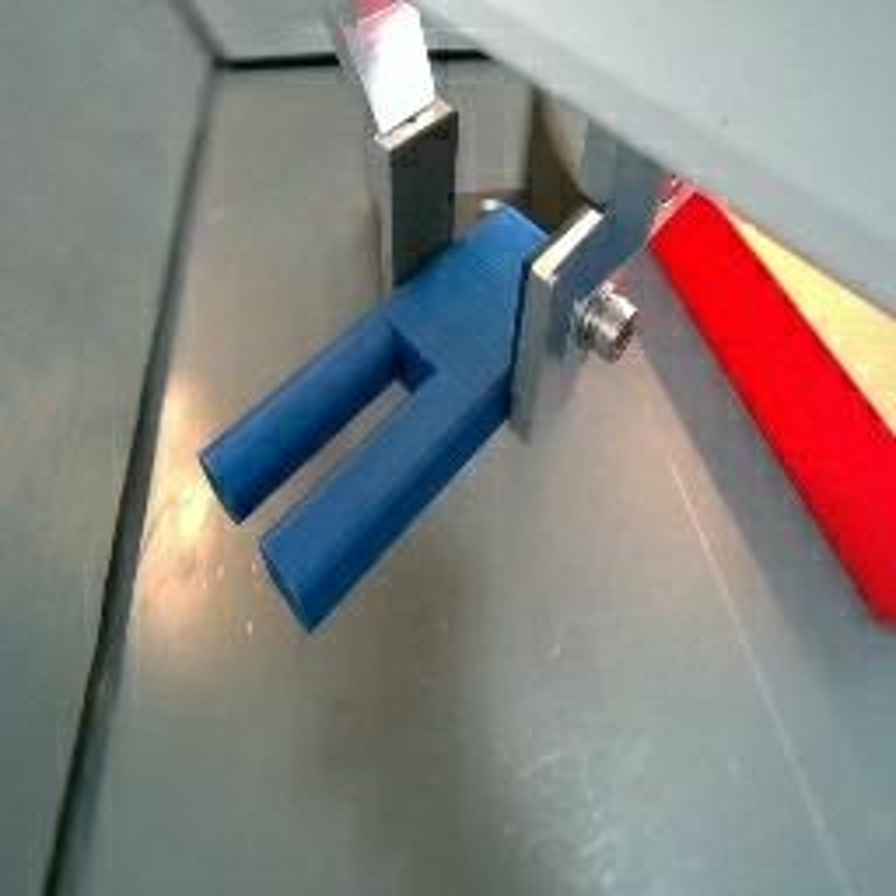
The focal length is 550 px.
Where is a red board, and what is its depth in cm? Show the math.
Pixel: (827, 435)
Opposite edges: (761, 430), (850, 375)
Apparent span = √((850 - 761)² + (430 - 375)²) = 105 px
Actual span ≈ 4.8 cm
Depth = focal length · actual span / apparent span = 550 · 4.8 / 105 = 25.1 cm
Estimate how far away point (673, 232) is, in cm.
31.8
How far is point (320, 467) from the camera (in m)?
0.255
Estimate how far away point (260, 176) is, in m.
0.375
